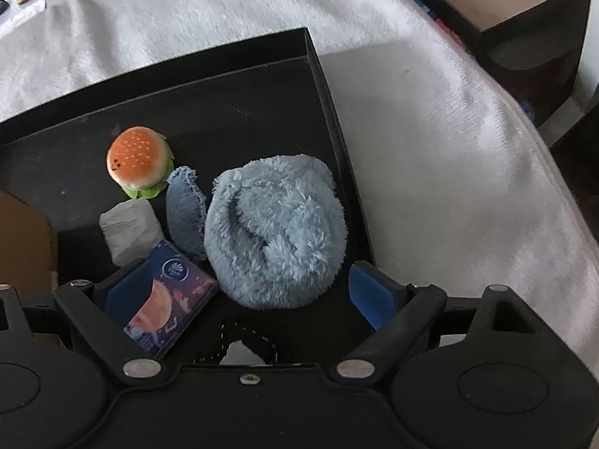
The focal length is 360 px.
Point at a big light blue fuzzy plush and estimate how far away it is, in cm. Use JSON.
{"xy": [274, 230], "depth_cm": 18.7}
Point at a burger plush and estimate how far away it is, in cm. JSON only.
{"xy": [140, 167], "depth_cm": 25.7}
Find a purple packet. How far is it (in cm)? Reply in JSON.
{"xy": [167, 308], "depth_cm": 21.7}
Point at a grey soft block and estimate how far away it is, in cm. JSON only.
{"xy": [131, 230], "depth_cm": 24.0}
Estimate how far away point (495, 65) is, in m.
0.287
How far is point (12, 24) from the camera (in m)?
1.366
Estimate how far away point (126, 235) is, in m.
0.240
